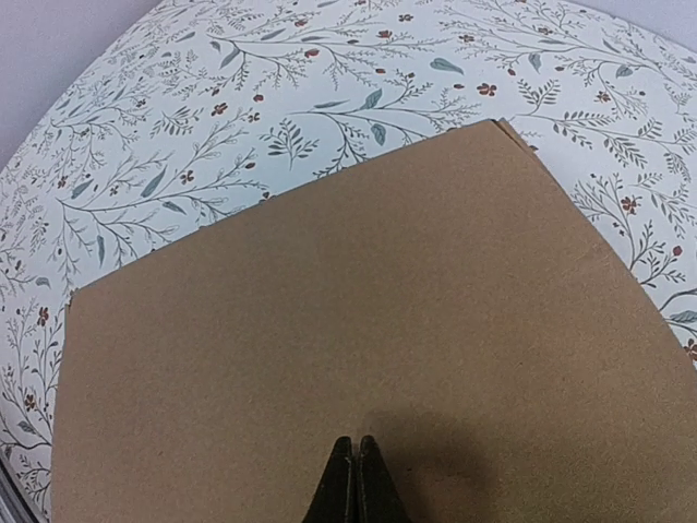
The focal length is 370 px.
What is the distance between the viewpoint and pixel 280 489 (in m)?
0.12

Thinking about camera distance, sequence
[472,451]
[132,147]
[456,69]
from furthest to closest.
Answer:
1. [132,147]
2. [456,69]
3. [472,451]

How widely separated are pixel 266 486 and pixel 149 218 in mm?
229

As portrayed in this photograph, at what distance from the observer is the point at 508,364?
12.1 centimetres

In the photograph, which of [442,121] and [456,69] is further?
[456,69]

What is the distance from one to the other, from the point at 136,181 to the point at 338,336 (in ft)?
0.84

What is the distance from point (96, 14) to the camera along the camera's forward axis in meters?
0.46

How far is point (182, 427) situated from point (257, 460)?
4.0 centimetres

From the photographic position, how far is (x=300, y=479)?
4.65 inches

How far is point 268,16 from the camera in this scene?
0.38 metres

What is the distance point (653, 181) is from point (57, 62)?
0.81 metres

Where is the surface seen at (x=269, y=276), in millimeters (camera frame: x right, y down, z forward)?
(-36, 7, 168)

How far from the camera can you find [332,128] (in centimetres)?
27.1

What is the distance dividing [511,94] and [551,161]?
0.07 meters

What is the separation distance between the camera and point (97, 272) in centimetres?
25.6

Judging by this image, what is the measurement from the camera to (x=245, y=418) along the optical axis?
0.444ft

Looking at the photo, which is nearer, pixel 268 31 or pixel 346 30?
pixel 346 30

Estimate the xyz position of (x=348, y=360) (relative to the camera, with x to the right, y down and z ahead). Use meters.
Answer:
(0.000, 0.038, 0.138)

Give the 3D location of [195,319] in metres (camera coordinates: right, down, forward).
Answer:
(-0.073, 0.028, 0.167)

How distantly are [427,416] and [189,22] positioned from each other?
0.57m

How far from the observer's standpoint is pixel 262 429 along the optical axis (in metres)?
0.13

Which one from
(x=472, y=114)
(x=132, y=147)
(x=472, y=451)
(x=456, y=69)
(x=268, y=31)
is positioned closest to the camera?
(x=472, y=451)
